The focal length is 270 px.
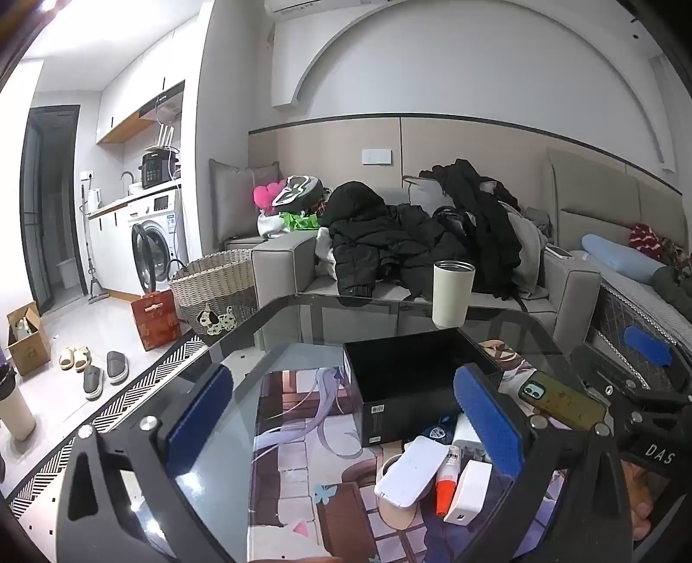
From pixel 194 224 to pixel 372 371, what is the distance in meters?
1.344

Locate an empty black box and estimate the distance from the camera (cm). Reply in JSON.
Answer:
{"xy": [415, 377], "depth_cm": 37.0}

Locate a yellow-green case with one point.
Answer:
(562, 401)

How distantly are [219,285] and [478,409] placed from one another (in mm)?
1174

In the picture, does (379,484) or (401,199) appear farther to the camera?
(401,199)

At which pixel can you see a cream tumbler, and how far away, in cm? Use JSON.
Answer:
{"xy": [452, 292], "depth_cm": 47.3}

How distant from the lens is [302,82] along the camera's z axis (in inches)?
52.46

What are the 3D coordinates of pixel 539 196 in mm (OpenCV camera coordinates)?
(1176, -552, 1209)

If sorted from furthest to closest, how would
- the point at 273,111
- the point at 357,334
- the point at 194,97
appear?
the point at 273,111 > the point at 194,97 > the point at 357,334

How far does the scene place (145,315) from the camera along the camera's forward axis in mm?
1110

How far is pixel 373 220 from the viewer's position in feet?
3.862

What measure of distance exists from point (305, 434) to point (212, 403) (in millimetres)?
236

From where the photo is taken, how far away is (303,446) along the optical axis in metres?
0.261

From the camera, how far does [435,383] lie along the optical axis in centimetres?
35.1

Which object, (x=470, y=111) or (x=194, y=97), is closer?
(x=194, y=97)

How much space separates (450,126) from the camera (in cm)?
125.5

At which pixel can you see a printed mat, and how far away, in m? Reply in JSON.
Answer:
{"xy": [299, 433], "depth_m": 0.279}

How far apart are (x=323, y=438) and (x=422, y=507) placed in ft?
0.460

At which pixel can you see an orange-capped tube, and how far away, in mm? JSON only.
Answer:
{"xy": [446, 487], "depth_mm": 182}

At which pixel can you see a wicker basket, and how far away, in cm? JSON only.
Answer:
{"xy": [214, 295], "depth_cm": 109.3}

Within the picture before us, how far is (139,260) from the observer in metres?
1.354

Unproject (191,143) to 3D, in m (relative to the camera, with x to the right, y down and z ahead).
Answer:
(-0.836, -0.792, 1.117)

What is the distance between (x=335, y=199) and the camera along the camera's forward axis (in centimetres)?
121.8
